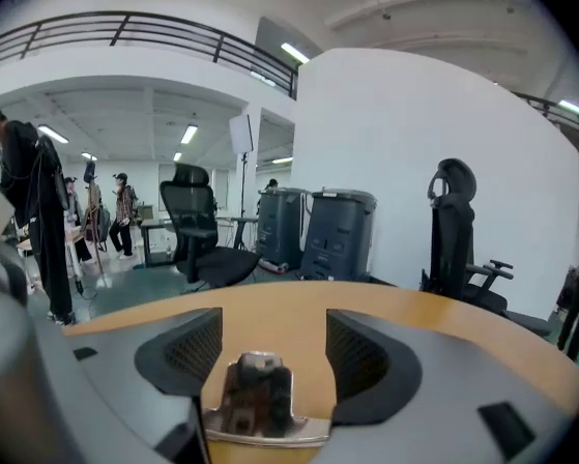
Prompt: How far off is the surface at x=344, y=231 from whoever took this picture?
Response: about 4.6 ft

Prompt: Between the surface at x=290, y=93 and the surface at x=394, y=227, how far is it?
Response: about 10.1 ft

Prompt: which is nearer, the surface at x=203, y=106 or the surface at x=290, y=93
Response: the surface at x=203, y=106

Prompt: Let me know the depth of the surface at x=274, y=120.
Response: about 8.3 ft

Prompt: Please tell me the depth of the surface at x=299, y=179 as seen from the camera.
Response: about 8.5 ft

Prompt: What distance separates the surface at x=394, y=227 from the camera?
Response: about 5.4 ft

